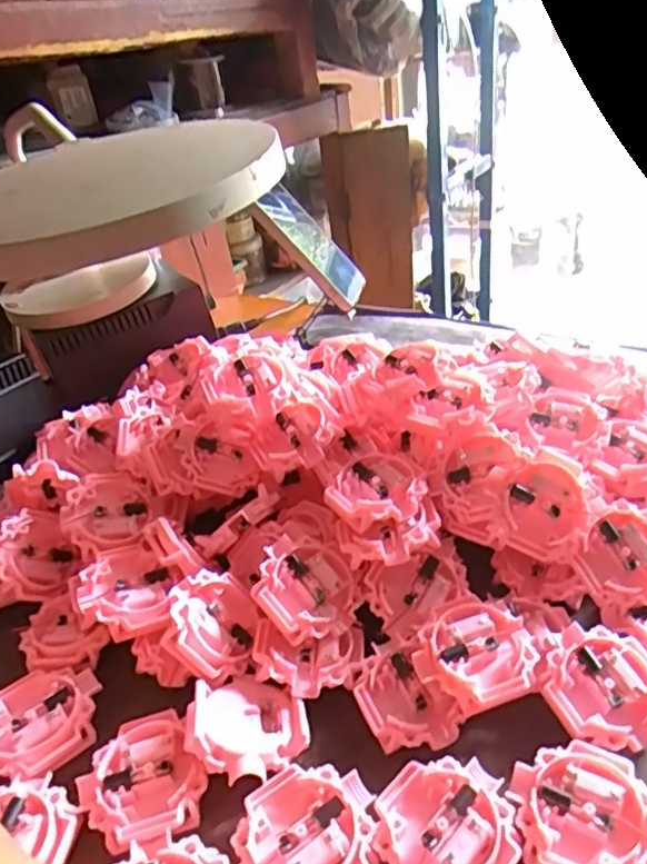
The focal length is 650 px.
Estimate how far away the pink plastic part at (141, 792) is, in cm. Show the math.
Endpoints: (79, 804), (201, 762)
True size: about 5.4 cm
Size in the image = sqrt((201 - 79)^2 + (804 - 762)^2) = 129 px
Depth = focal length * true size / size in the image = 650 * 5.4 / 129 = 27.2 cm
